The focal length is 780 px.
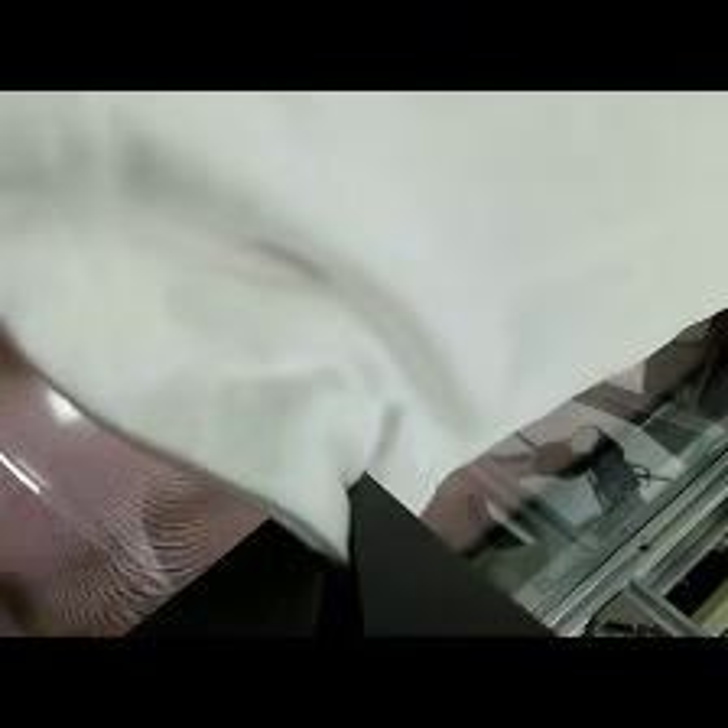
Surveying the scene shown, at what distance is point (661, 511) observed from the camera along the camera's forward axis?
1.850ft

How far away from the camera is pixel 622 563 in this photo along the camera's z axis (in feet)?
1.792

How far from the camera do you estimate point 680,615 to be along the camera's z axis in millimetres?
514

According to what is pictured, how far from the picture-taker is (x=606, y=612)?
528 millimetres

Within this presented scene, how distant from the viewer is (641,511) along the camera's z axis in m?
0.551

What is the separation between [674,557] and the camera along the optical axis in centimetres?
62.1

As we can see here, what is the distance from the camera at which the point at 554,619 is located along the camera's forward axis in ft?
1.746

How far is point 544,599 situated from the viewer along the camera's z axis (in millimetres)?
533
